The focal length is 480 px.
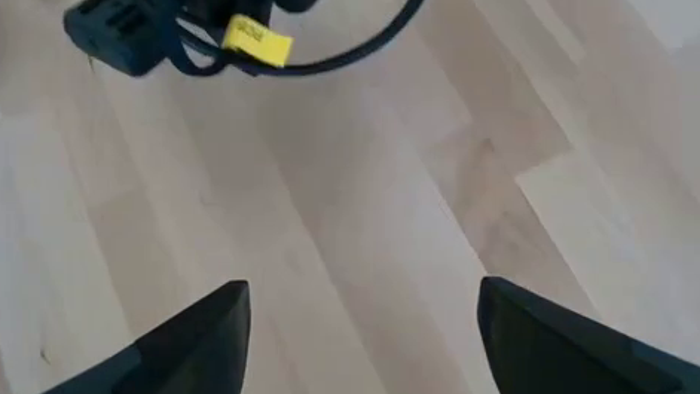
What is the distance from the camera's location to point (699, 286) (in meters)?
0.306

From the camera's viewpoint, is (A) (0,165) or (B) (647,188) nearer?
(B) (647,188)

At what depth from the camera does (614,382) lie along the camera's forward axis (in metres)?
0.067

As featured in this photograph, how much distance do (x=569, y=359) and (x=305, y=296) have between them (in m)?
0.258

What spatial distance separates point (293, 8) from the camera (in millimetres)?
247

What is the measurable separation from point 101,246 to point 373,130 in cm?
21.5

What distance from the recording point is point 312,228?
335mm

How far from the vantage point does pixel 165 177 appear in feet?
1.159

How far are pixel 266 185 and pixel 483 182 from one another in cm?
15.0

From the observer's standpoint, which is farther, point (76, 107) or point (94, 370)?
point (76, 107)

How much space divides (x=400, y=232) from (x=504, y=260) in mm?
70

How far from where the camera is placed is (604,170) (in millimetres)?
331

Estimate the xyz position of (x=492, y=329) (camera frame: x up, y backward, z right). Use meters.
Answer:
(-0.027, -0.100, 0.029)

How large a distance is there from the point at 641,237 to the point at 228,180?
0.915ft

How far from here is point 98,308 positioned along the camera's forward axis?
0.330 metres

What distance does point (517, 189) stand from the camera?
1.088 feet

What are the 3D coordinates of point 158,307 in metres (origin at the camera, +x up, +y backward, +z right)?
(-0.076, -0.327, -0.134)

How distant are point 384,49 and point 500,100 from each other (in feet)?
0.302

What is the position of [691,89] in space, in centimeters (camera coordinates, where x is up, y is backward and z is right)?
(7.2, -34.1, 23.1)

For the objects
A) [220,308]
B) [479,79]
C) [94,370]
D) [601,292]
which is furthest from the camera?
[479,79]

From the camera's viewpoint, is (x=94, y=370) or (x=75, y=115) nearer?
(x=94, y=370)

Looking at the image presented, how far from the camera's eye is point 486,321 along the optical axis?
0.342 ft

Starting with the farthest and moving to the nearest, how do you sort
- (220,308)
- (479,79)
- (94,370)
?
(479,79)
(220,308)
(94,370)
